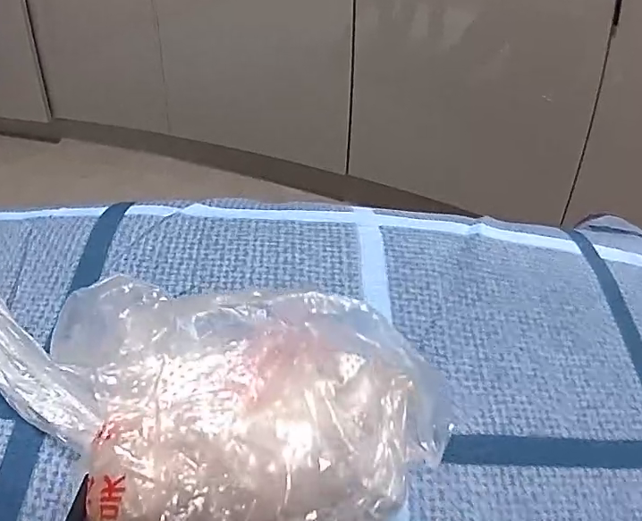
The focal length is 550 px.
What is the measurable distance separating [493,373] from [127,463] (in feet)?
0.414

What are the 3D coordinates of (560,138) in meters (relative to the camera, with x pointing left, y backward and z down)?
(-0.418, -0.880, -0.221)

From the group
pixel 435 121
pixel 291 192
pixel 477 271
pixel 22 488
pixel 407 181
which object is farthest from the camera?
pixel 291 192

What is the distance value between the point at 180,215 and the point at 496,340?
13.4 centimetres

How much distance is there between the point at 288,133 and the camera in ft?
3.640

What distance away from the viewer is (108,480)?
0.087 meters

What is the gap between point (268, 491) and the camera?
3.34 inches

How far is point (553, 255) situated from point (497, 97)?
0.746 metres

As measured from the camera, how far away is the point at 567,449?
0.154 metres

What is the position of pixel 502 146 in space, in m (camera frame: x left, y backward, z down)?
(-0.327, -0.940, -0.209)

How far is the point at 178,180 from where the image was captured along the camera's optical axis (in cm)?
124.3

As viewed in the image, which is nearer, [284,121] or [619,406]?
[619,406]

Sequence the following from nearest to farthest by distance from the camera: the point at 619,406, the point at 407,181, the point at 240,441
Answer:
the point at 240,441 < the point at 619,406 < the point at 407,181

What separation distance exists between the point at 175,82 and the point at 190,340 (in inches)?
45.00

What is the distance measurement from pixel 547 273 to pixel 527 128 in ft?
2.518

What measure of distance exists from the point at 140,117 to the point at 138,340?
4.079ft

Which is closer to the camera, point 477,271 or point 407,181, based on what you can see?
point 477,271

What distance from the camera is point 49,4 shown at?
1.112 meters

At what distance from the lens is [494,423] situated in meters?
0.160

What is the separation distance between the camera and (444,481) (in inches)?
5.62

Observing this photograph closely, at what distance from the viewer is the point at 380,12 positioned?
88.6 cm

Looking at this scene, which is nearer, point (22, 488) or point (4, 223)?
point (22, 488)

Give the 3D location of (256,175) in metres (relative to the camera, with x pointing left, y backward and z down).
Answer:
(0.138, -1.214, -0.189)
